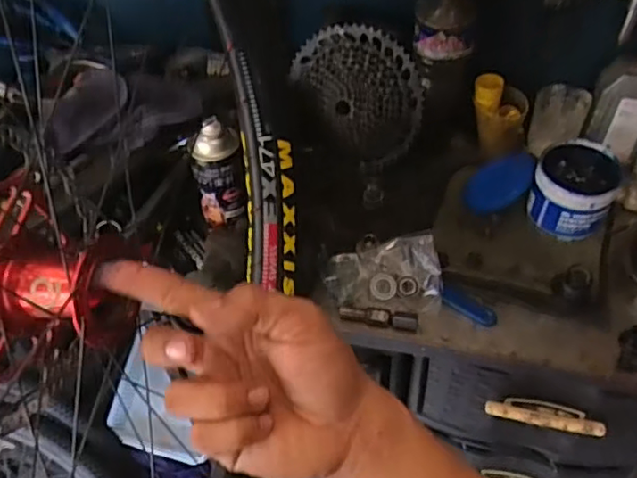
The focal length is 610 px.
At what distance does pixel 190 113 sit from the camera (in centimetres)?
82.9

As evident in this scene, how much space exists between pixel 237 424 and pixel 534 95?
702 mm

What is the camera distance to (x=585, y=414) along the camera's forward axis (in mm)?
742

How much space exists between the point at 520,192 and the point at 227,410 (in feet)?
1.97

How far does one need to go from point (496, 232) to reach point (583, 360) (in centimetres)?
19.6

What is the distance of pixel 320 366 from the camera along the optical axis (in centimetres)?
31.7

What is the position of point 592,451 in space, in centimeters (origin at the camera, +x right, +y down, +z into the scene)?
(36.7, 28.5, 81.1)

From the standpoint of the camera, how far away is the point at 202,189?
0.76 meters

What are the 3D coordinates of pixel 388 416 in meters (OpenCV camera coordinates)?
(0.039, 0.099, 0.338)

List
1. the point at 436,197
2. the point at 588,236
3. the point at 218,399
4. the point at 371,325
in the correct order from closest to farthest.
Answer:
the point at 218,399 → the point at 371,325 → the point at 588,236 → the point at 436,197

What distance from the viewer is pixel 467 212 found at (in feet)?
2.69

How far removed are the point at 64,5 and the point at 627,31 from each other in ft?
2.70

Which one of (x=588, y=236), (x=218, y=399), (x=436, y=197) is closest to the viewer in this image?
(x=218, y=399)

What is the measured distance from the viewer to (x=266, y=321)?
0.31 meters

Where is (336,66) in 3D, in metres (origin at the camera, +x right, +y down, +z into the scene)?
(0.025, -0.240, 0.842)

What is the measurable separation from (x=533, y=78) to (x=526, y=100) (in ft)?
0.11

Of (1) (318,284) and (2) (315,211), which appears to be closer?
(1) (318,284)

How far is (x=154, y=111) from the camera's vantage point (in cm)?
82.0

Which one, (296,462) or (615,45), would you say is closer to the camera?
(296,462)

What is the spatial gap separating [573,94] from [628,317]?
1.079ft

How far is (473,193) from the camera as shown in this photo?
84.7 cm

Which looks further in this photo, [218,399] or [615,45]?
[615,45]

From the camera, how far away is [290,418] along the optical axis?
0.33 metres
